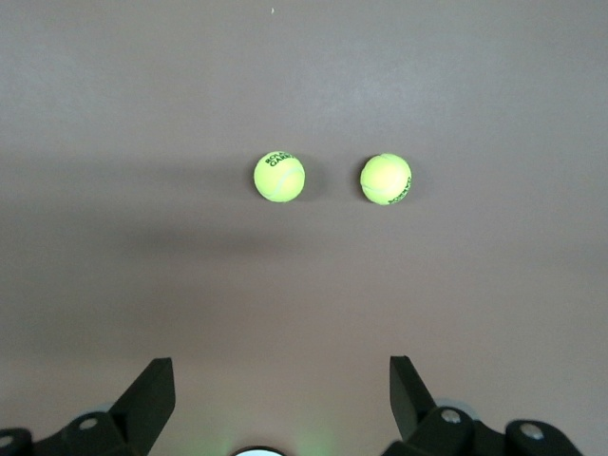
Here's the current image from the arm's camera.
Q1. Say how far the tool tip is from the tennis ball at (279, 171).
A1. Measured at the fingertips, my distance to the tennis ball at (279, 171) is 33 cm.

